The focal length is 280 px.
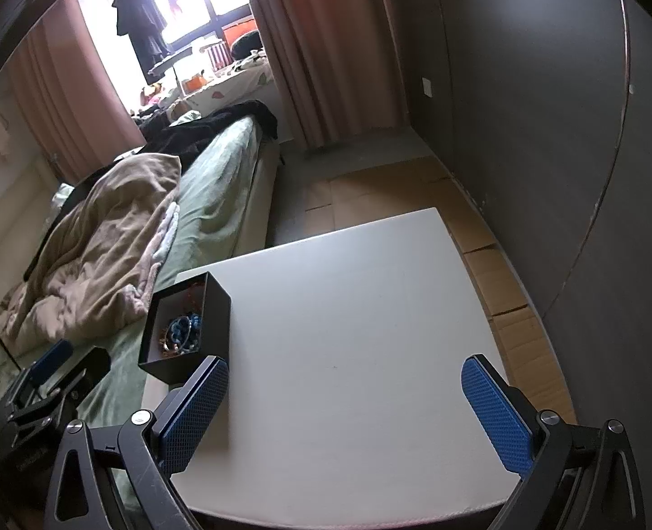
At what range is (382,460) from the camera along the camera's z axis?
0.188 m

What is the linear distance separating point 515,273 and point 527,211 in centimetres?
21.5

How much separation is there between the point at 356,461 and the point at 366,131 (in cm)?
169.2

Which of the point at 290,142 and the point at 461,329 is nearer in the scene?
the point at 461,329

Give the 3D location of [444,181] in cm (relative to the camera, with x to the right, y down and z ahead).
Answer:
(50.8, -36.9, 109.5)

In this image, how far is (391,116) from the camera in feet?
4.702

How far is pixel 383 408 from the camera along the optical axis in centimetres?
21.9

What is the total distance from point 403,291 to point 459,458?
0.181m

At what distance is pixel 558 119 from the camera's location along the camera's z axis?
356 mm

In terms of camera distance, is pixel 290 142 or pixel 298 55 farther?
pixel 290 142

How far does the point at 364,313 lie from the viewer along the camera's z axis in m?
0.290

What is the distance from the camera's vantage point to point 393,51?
114.7 cm

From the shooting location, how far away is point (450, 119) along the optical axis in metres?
0.924

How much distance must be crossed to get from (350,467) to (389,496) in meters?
0.044

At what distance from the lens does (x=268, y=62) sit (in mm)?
1143

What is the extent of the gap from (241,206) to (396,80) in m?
1.155

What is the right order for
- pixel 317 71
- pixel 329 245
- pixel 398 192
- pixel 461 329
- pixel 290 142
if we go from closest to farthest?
pixel 461 329 → pixel 329 245 → pixel 398 192 → pixel 317 71 → pixel 290 142

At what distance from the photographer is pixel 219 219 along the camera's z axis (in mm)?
685

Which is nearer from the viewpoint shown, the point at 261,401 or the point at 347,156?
the point at 261,401

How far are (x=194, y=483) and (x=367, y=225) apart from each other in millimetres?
389

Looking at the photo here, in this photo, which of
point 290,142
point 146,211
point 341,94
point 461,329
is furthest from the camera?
point 290,142

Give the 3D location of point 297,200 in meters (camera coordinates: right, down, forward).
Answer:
(-0.135, -0.304, 1.296)

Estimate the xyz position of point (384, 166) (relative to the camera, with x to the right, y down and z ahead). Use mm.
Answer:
(278, -483, 1287)
